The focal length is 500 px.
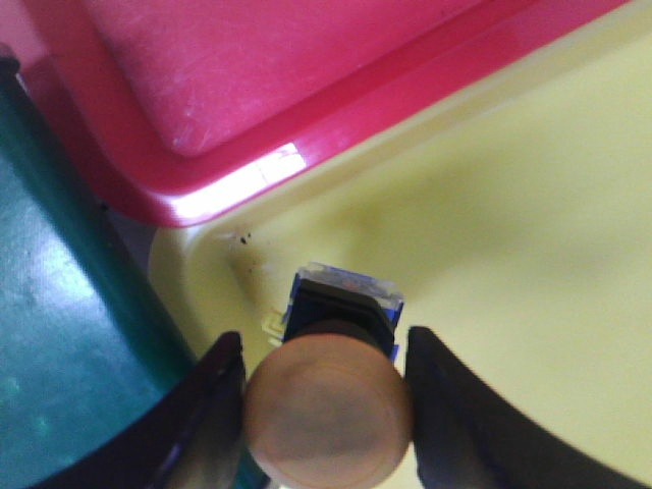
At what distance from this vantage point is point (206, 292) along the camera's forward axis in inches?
7.74

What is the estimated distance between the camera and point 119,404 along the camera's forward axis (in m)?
0.153

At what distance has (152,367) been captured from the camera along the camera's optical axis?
15.2 centimetres

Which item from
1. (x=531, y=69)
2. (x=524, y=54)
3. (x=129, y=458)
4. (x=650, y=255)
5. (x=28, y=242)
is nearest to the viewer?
(x=129, y=458)

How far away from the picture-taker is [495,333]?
0.219m

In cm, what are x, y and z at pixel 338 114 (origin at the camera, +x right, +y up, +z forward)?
(0.5, 4.1, 17.3)

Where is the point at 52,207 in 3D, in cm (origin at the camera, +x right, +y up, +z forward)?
(-7.7, 0.7, 14.4)

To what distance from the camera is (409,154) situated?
0.671ft

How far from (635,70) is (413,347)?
6.35 inches

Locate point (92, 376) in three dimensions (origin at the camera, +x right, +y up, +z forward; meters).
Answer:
(-0.069, -0.043, 0.152)

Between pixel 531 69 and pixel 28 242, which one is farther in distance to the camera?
pixel 531 69

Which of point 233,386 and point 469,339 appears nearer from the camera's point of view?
point 233,386

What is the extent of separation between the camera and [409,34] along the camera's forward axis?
19.6 cm

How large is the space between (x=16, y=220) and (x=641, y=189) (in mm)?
223

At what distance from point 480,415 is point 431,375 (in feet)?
0.049

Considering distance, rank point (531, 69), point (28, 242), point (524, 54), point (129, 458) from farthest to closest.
point (531, 69), point (524, 54), point (28, 242), point (129, 458)

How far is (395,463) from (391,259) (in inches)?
4.39

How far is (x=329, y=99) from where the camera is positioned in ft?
0.609

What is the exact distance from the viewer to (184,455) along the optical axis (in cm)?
6.9

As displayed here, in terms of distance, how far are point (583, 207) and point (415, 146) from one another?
0.073 meters

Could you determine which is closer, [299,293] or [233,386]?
[233,386]

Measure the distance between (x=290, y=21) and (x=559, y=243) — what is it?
0.141 meters

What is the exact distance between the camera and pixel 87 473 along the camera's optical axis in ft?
0.211
